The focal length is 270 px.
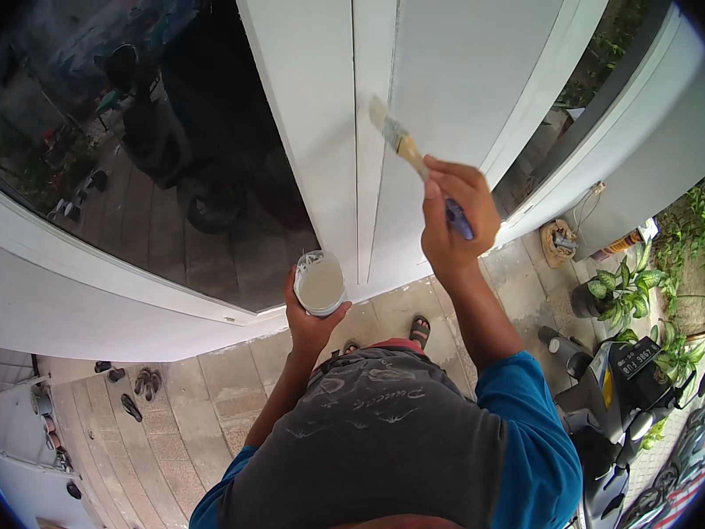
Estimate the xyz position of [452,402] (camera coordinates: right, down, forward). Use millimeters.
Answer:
(112, 153, 260)

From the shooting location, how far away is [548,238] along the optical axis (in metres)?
1.580

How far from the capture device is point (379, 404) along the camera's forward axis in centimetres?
27.7

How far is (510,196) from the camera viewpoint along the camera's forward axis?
1.741 metres

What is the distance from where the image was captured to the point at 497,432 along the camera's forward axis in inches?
7.91

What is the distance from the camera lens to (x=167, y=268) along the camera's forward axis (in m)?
1.676

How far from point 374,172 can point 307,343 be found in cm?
30.6

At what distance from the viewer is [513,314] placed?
5.047 feet

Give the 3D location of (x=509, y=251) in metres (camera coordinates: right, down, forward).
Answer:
(1.109, -0.091, 1.685)

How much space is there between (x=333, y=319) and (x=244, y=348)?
1334 mm

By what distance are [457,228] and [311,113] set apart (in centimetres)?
18.1

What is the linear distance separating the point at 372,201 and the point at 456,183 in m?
0.314

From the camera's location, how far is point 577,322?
148.1 cm

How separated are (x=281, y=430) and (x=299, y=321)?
0.198 meters

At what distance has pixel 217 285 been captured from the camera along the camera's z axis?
1649mm

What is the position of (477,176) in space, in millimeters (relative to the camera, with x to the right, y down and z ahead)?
(112, -79, 216)

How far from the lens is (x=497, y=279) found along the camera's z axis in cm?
161.7
